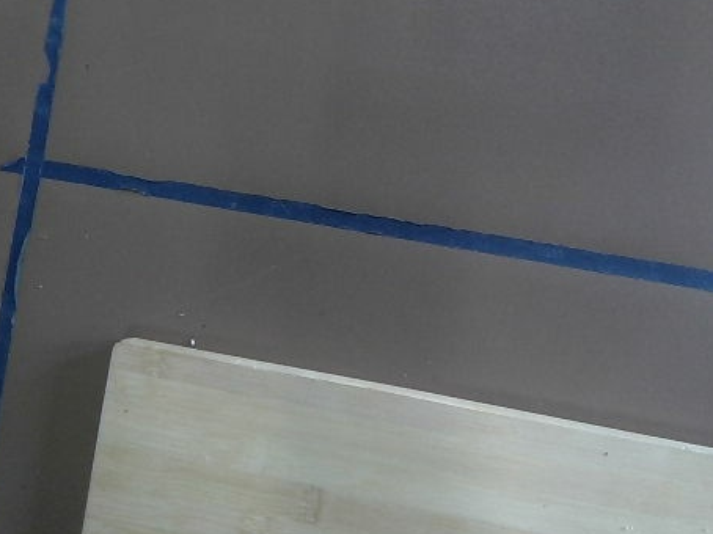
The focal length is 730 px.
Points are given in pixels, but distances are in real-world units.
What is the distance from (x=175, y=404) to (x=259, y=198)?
0.115m

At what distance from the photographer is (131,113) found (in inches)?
15.74

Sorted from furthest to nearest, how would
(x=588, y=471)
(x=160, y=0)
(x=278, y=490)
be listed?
(x=160, y=0) → (x=278, y=490) → (x=588, y=471)

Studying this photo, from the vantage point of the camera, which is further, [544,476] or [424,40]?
[424,40]

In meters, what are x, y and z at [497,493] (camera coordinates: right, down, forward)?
(0.069, 0.112, 0.355)

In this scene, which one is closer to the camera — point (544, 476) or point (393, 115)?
point (544, 476)

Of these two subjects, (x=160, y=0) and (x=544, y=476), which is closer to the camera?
(x=544, y=476)

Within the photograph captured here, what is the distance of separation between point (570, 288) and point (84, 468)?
0.903ft

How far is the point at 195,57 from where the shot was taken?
0.394 meters

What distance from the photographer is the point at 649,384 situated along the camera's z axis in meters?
0.356

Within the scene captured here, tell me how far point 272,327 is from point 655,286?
0.198 metres

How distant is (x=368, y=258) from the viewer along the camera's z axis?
1.244 feet

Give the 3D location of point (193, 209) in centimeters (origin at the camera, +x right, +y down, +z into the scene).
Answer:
(-8.6, -3.1, 39.4)

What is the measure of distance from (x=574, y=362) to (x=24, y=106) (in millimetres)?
324

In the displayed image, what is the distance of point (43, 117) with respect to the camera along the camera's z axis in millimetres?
407

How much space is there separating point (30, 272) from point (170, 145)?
104mm

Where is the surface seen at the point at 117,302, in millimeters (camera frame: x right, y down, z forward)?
(-128, 19, 400)

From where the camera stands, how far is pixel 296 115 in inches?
15.19

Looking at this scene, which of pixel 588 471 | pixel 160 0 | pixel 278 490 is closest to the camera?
pixel 588 471

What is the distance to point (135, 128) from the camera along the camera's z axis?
399 mm

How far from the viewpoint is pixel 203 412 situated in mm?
377

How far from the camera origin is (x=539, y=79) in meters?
0.366

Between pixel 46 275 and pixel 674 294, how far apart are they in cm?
33.1
